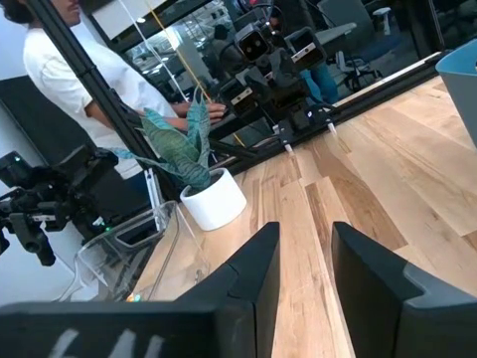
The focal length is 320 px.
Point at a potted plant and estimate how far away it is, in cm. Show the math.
Location: (212, 197)
Edges: (145, 111), (246, 204)
Size in the image = sqrt((246 - 145)**2 + (204 - 111)**2) = 137 px
True size ~ 23.5 cm
Distance = focal length * true size / size in the image = 320 * 23.5 / 137 = 54.9 cm
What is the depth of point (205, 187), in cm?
59.0
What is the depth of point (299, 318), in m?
0.311
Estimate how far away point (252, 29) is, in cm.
52.4
